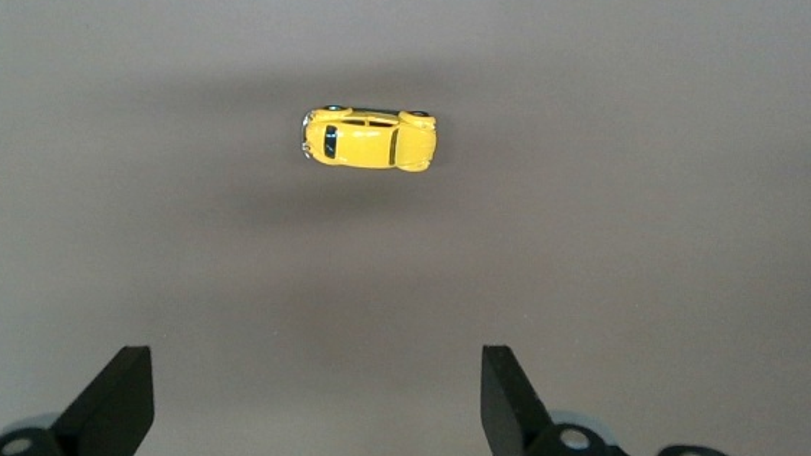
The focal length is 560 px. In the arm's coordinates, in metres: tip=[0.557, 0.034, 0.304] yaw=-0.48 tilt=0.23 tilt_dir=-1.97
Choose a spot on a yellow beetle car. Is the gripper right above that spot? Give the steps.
Yellow beetle car: at (341, 136)
Going straight down, the gripper lands at: (333, 102)
Gap right in the image ≈ 0.007 m
Gap up in the image ≈ -0.020 m
Image right, in the arm's axes = (cos(yaw), sin(yaw)) = (cos(-0.48), sin(-0.48)) = (0.887, -0.462)
Image up, in the arm's axes = (-sin(yaw), cos(yaw)) = (0.462, 0.887)
Move = gap right × image right + gap up × image up = 0.007 × (0.887, -0.462) + (-0.020) × (0.462, 0.887) = (-0.003, -0.021) m
New position = tip + move = (0.557, 0.034) + (-0.003, -0.021) = (0.554, 0.013) m
Distance to move = √((-0.003)² + (-0.021)²) = 0.021 m
Lined up (within 0.02 m)? 0.021 ≥ 0.02, so no
